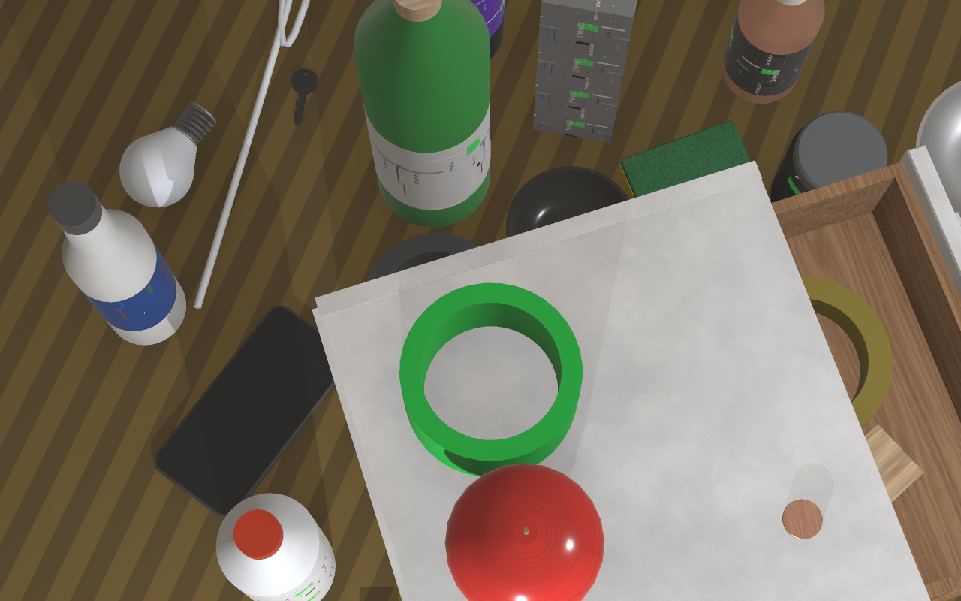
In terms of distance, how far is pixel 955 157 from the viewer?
4.157ft

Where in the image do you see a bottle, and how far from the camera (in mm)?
(275,551), 1028 mm

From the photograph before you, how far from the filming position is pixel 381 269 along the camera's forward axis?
122.3 centimetres

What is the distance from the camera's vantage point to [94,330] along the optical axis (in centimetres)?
123.6

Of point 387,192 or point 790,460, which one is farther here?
point 387,192

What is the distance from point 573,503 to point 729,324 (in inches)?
6.38

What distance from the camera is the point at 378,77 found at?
40.55 inches

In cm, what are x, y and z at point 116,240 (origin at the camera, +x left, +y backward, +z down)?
(23.9, -107.2, -3.9)

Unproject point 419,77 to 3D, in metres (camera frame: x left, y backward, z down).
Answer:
(0.038, -1.018, -0.139)

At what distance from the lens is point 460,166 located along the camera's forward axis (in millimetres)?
1151

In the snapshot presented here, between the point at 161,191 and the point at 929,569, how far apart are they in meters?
0.614

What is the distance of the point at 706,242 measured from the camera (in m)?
0.945

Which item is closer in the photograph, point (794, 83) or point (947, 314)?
point (947, 314)

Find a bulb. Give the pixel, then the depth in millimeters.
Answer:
(165,159), 1218 millimeters

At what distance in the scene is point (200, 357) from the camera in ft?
4.034

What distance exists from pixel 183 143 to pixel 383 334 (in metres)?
0.373

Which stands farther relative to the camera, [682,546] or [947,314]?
[947,314]

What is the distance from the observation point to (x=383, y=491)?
2.970 ft

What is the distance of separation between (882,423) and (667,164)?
309 millimetres
